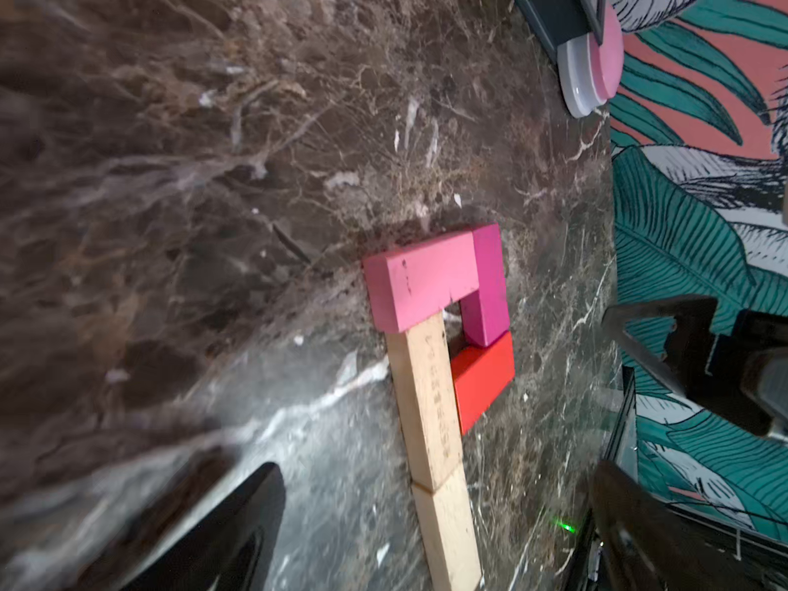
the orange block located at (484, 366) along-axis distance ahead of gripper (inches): 3
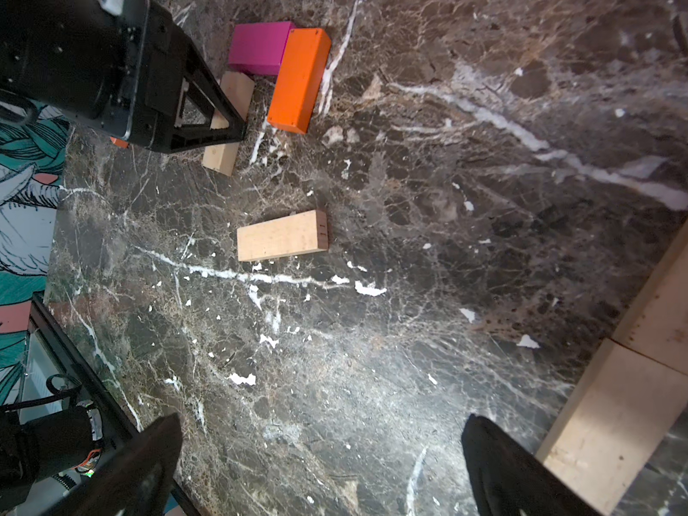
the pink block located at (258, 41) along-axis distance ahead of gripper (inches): 8
